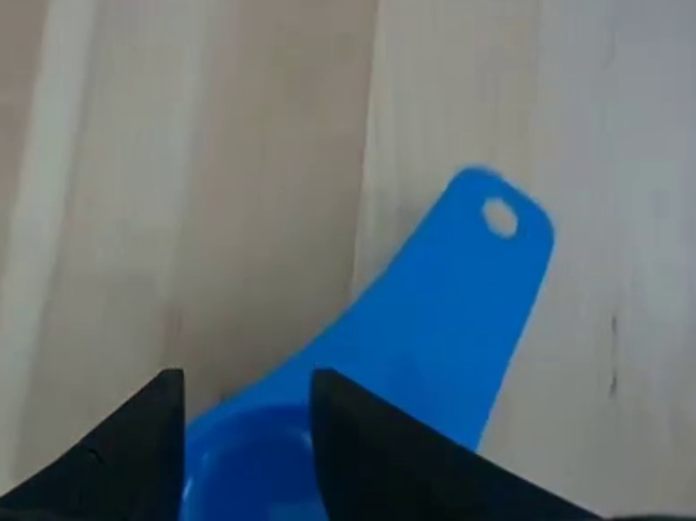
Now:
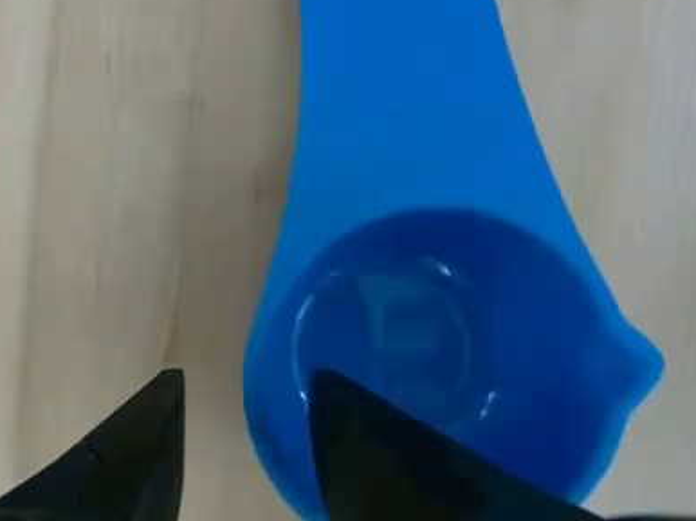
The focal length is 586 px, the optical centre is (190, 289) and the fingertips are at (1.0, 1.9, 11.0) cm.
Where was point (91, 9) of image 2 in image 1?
[90, 237]
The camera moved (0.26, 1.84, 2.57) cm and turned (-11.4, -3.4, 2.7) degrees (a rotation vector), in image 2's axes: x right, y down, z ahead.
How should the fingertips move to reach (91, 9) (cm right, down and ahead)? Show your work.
Match in image 1: (90, 237)
Lens distortion: small
Without the rotation = (90, 237) rotated by (11.4, 3.4, -2.7) degrees = (117, 121)
Parallax in y = 121 - 9 = 112 px
Pixels from centre = 121 - 289 = -168 px
Depth = (focal length * move down - pixels from centre * move ahead) / parallax = (586 * 1.84 - (-168) * 2.57) / 112 = (1078.24 - (-431.76)) / 112 = 1510 / 112 = 13.5 cm
Right of the camera = (x - centre x) * depth / focal length = (91 - 190) * 13.5 / 586 = -2.3 cm
Down from the camera = (y - centre y) * depth / focal length = (9 - 289) * 13.5 / 586 = -6.5 cm
Offset = (right, down, depth) - fingertips = (-2.3, -6.5, 13.5) - (1.0, 1.9, 11.0) = (-3.3, -8.4, 2.5) cm
Between the fingers? no
